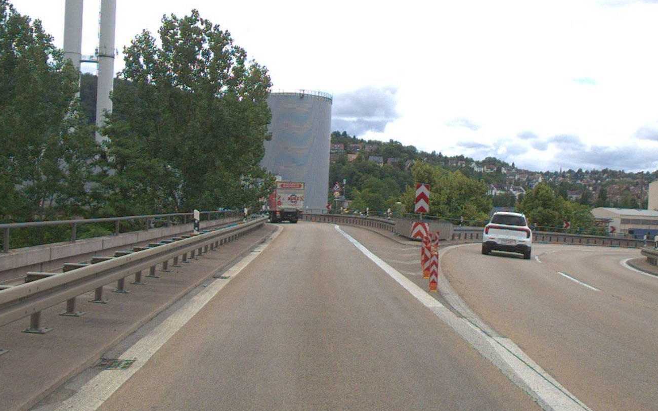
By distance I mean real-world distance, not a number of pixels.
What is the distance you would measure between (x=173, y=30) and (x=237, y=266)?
28492 mm

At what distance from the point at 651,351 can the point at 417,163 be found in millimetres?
55348

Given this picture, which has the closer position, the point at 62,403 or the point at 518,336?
the point at 62,403

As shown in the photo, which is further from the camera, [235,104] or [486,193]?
[486,193]

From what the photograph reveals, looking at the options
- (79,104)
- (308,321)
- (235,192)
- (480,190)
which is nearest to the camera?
(308,321)

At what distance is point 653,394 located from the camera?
7.02 m

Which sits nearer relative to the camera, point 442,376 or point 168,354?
point 442,376

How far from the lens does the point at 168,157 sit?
4505 centimetres

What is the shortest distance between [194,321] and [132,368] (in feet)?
10.0

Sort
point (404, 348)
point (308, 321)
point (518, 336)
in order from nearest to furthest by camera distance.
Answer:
point (404, 348) → point (518, 336) → point (308, 321)

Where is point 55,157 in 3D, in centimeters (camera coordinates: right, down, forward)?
(-1368, -227, 4087)

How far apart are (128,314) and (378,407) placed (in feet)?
16.5

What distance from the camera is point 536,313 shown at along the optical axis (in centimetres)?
1264

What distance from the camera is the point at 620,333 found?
35.5ft

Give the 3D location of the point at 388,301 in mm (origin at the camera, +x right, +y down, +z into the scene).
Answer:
(973, 1491, 13288)

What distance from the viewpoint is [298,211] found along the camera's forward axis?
71155 mm

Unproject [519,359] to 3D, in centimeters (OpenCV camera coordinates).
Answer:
(194, 150, 834)

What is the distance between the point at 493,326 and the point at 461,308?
6.26 ft

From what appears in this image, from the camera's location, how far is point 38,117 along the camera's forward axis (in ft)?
134

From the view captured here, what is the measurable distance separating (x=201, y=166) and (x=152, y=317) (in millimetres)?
34193

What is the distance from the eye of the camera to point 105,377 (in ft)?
23.4

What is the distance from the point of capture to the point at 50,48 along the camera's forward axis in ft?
137

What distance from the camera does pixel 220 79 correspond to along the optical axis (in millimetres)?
44922
